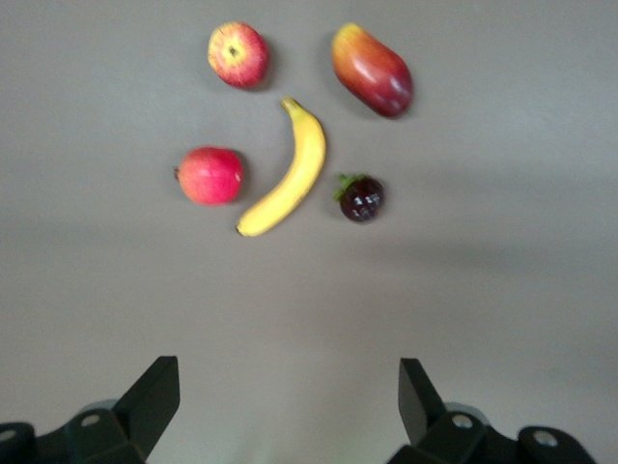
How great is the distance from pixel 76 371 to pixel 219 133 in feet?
1.534

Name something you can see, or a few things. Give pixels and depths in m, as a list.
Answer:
- apple (238,55): 0.422 m
- small dark mangosteen (361,196): 0.465 m
- plain pinkish-red round fruit (210,174): 0.454 m
- yellow banana (291,174): 0.482 m
- red-orange mango (371,70): 0.424 m

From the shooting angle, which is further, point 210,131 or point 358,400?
point 358,400

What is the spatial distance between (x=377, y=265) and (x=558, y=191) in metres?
0.261

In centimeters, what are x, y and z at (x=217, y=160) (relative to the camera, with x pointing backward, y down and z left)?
(-45.7, -9.2, 11.5)

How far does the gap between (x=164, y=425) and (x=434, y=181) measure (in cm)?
45.3

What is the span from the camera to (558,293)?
534mm

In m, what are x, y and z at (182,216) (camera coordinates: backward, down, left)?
(-0.541, -0.029, 0.187)

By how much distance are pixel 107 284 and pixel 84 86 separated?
28.7 cm

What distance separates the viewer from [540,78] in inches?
18.27

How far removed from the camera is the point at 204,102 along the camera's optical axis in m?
0.498

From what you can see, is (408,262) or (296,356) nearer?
(408,262)

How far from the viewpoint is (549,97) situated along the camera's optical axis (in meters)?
0.469

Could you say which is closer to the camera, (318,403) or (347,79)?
(347,79)

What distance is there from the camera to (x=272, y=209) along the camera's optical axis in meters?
0.494

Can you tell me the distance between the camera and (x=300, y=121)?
1.553ft

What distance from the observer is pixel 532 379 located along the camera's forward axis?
0.572 meters

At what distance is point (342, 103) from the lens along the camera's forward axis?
48.8cm
